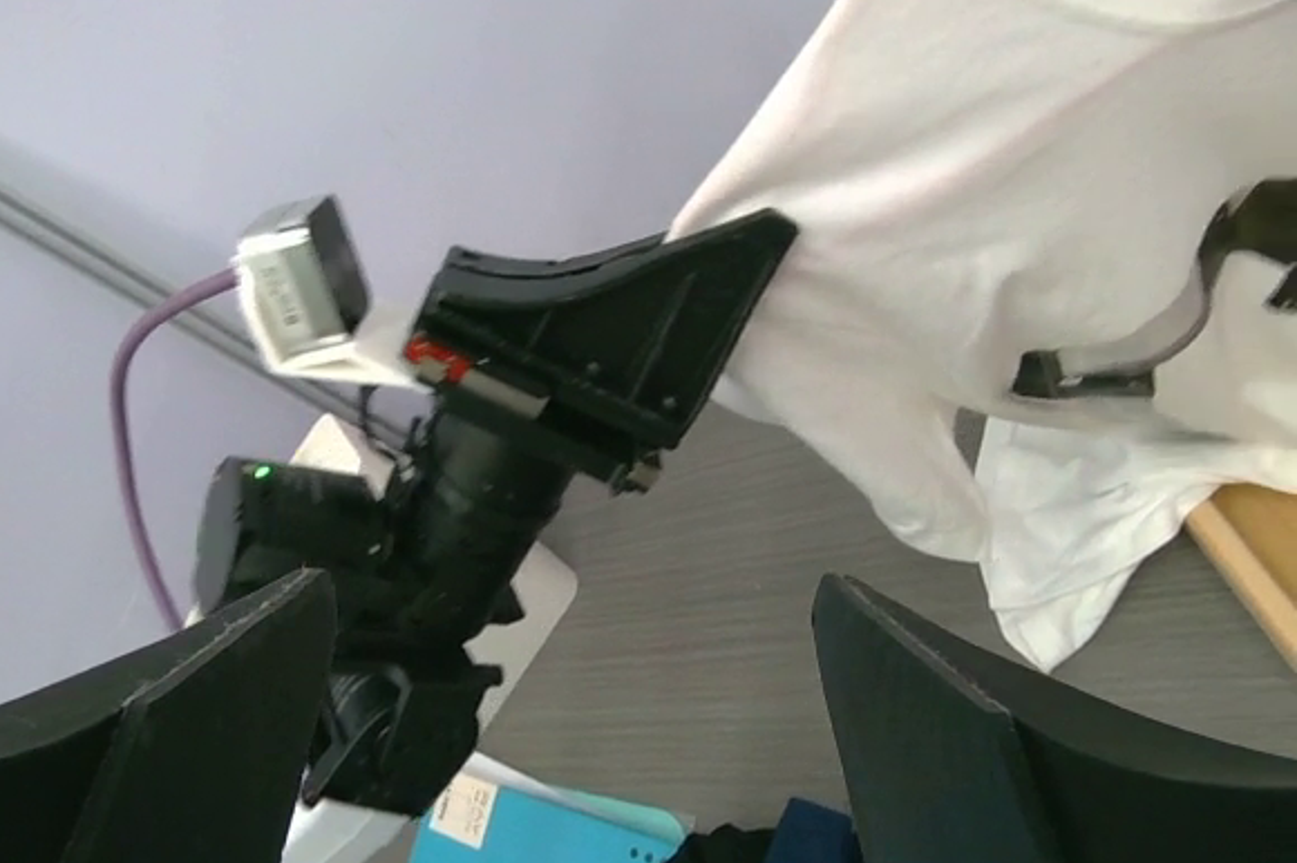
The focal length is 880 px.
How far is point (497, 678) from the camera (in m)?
0.367
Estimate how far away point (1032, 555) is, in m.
0.602
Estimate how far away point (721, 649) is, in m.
0.756
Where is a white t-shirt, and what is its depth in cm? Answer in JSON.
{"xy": [1007, 139], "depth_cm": 28.9}
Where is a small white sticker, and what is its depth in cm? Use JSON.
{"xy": [464, 808], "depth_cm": 83.6}
